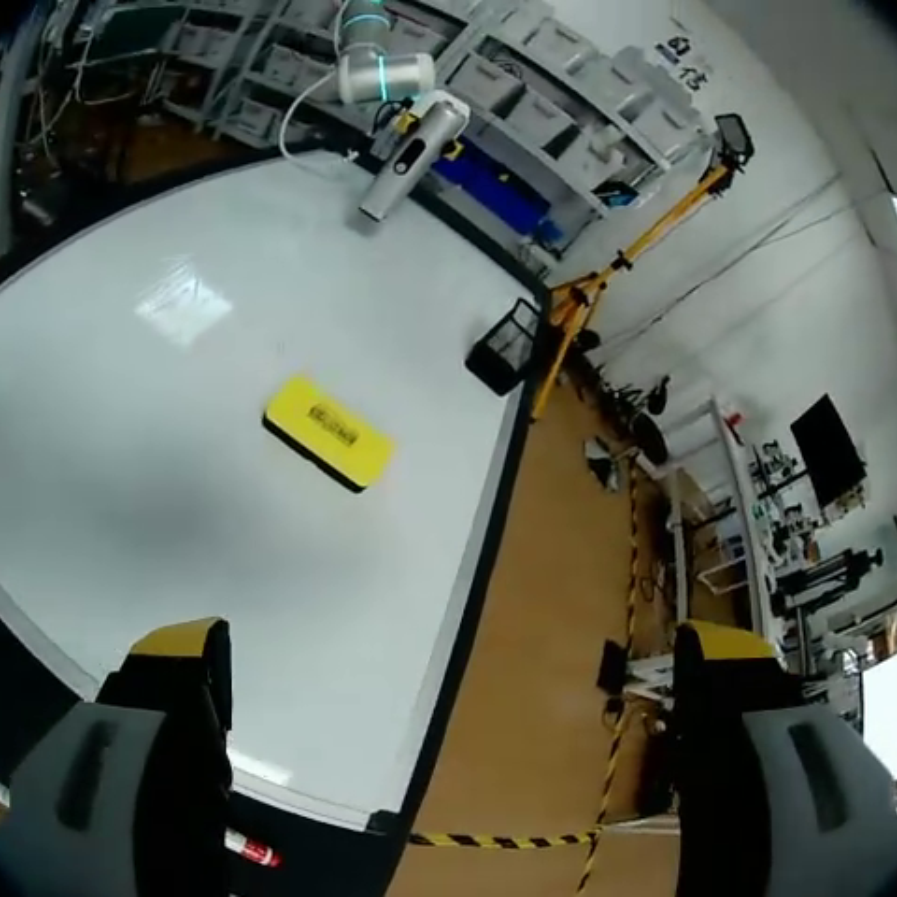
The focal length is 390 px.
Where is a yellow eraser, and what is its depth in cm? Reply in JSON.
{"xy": [303, 415], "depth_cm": 30.1}
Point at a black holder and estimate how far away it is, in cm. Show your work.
Location: (499, 359)
Edge pixels: (492, 330), (528, 364)
Span in the image = √((528 - 492)² + (364 - 330)²) = 50 px
Physical span ≈ 6.6 cm
Depth = focal length · physical span / span in the image = 390 · 6.6 / 50 = 51.5 cm
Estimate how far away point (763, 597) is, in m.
1.152
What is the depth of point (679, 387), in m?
2.711
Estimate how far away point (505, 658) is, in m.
1.261
